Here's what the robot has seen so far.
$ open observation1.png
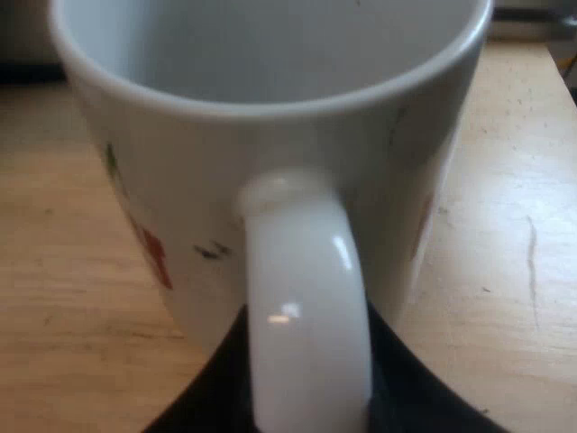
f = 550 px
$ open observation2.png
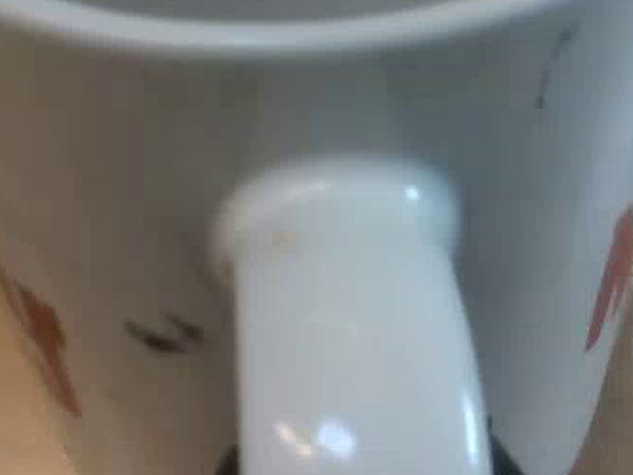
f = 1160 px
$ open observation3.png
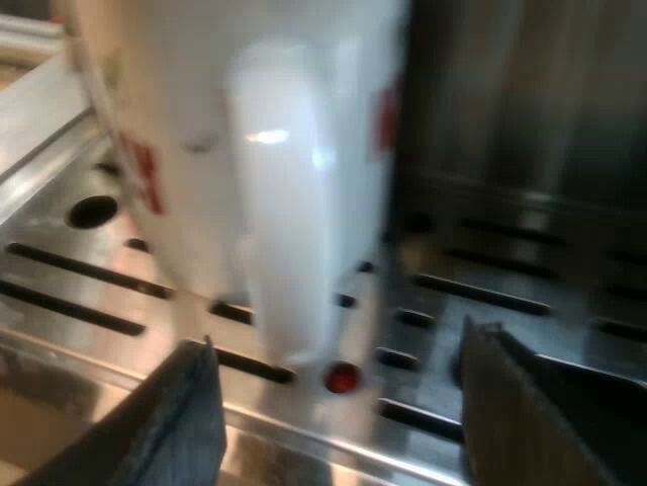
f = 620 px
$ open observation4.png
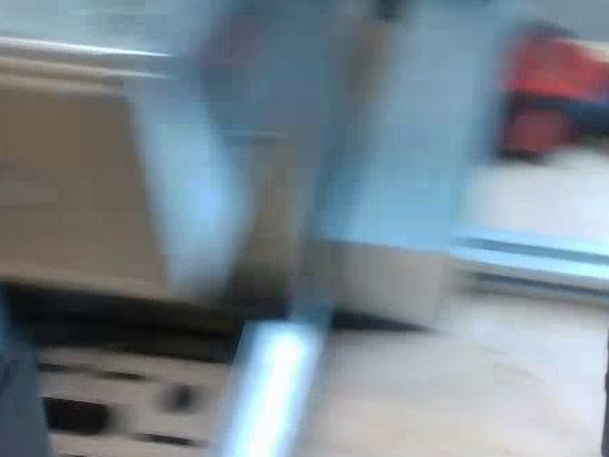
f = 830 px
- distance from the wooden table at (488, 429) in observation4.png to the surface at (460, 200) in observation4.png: 5.2 inches.
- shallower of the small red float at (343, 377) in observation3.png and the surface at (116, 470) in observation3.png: The surface at (116, 470) in observation3.png.
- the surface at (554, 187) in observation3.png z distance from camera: 9.1 inches.
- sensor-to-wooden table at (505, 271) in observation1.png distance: 9.3 inches.
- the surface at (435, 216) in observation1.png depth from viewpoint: 9.9 inches.
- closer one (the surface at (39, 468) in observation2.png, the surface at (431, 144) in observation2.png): The surface at (431, 144) in observation2.png.
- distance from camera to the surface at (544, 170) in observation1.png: 10.8 inches.
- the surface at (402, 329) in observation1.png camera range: 8.5 inches.
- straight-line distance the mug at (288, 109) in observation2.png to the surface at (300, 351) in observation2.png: 0.8 inches.
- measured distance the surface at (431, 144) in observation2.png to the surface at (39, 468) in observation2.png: 7.8 inches.
